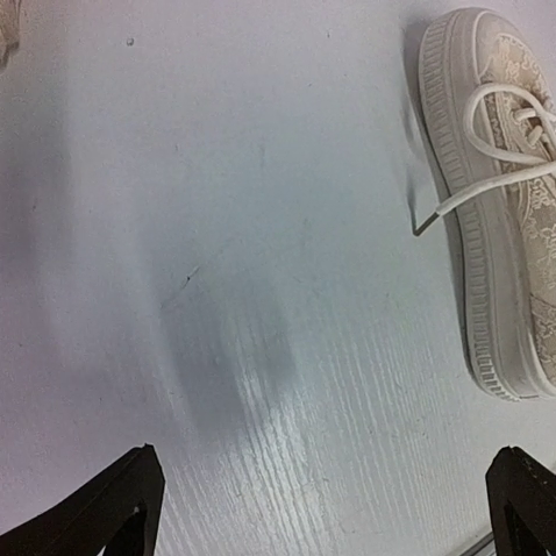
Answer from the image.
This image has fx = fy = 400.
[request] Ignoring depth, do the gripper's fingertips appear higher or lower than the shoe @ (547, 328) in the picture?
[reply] lower
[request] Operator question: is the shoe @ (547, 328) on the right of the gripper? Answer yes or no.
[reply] yes
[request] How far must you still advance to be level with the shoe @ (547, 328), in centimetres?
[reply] approximately 9 centimetres
